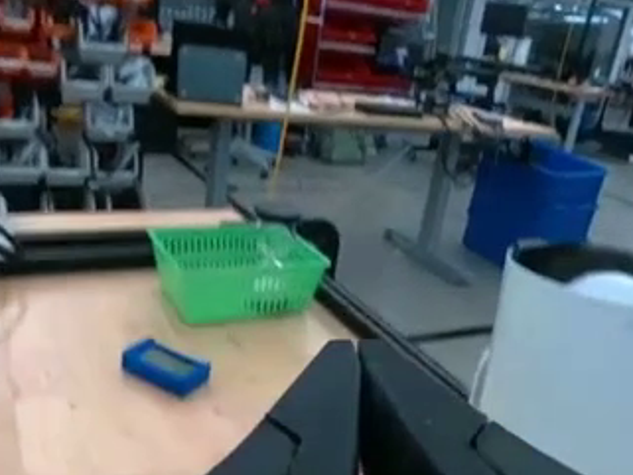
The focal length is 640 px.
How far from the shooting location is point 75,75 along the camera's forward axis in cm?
206.0

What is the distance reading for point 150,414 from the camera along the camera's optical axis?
0.444m

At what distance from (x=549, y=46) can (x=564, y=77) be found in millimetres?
268

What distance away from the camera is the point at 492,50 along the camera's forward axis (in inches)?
183.75

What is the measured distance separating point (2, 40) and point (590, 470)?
2151mm

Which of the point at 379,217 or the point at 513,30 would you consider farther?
the point at 513,30

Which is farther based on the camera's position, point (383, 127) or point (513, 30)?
point (513, 30)

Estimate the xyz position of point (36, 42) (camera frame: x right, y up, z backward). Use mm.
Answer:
(-896, 623, -2019)

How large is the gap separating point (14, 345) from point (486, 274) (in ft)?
9.155

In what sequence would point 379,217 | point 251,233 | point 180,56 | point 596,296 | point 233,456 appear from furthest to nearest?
point 379,217 → point 180,56 → point 251,233 → point 596,296 → point 233,456

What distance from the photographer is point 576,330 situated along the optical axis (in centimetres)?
26.5

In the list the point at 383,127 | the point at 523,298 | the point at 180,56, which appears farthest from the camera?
the point at 383,127

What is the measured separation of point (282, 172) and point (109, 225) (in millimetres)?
3538

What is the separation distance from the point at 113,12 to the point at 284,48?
79.3cm

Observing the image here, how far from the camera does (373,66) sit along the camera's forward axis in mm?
4146

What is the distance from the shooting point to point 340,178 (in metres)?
4.320

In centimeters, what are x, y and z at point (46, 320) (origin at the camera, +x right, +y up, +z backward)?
(-23.6, -7.2, -54.6)

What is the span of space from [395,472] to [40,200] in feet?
7.443

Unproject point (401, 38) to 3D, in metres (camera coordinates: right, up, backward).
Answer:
(0.532, 1.261, -4.117)

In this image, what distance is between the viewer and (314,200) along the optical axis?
12.515 feet

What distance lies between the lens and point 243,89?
2.259 m

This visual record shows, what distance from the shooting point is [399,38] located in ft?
13.506

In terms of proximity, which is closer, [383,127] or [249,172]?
[383,127]
